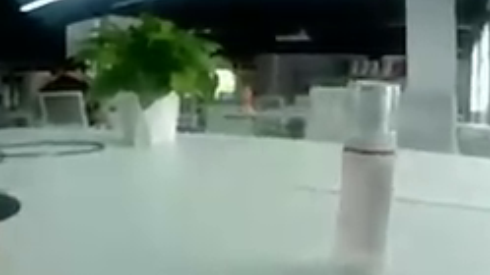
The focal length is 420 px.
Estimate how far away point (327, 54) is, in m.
5.02
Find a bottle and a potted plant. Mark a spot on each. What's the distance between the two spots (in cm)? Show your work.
Bottle: at (367, 179), depth ≈ 24.7 cm
Potted plant: at (154, 61), depth ≈ 88.2 cm
Gap in the image plane ≈ 37.8 cm
Depth gap = 88.2 − 24.7 = 63.5 cm
Distance = √(gap in the image plane² + depth gap²) = √(37.8² + 63.5²) = 73.9 cm
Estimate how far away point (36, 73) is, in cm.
487.1
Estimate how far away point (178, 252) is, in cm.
31.0
